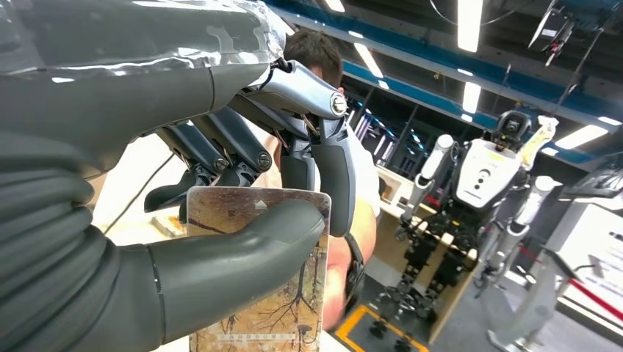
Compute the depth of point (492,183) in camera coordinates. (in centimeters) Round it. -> 176 cm
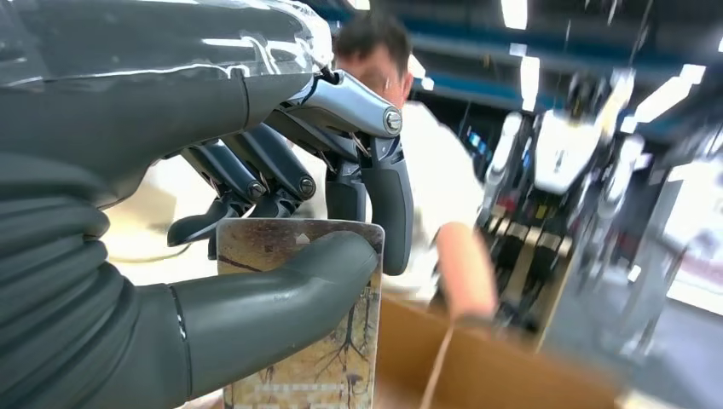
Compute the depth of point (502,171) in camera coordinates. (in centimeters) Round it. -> 204 cm
